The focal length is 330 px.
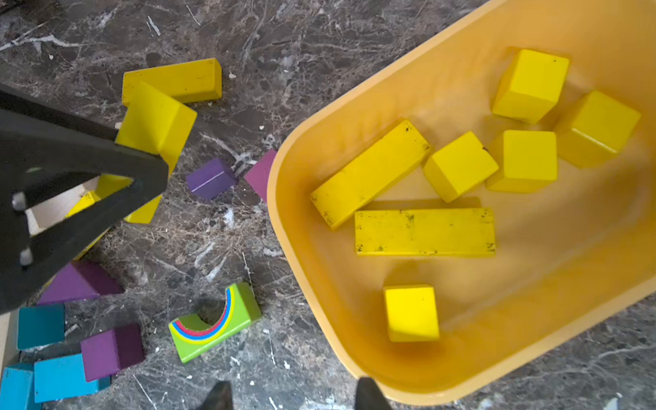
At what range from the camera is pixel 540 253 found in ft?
0.775

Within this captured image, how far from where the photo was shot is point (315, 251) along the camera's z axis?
0.235m

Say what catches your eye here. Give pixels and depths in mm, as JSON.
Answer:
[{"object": "orange-yellow plastic bowl", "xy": [634, 23], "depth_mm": 210}]

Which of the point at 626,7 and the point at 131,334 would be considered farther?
the point at 131,334

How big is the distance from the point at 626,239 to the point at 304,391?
0.230m

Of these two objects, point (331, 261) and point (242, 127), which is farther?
point (242, 127)

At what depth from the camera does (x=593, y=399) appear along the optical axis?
8.75 inches

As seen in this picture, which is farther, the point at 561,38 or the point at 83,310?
the point at 83,310

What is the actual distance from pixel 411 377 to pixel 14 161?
0.199 metres

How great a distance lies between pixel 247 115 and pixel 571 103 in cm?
24.4

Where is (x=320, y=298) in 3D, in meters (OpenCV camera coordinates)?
(-0.005, 0.049, 0.184)

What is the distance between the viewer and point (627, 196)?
0.238 m

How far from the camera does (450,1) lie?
28.5 centimetres

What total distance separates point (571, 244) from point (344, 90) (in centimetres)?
19.1

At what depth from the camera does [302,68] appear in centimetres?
28.5

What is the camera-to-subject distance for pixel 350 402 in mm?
231

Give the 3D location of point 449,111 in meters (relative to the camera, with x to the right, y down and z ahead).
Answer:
(0.091, -0.067, 0.263)

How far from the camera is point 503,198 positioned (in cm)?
24.6
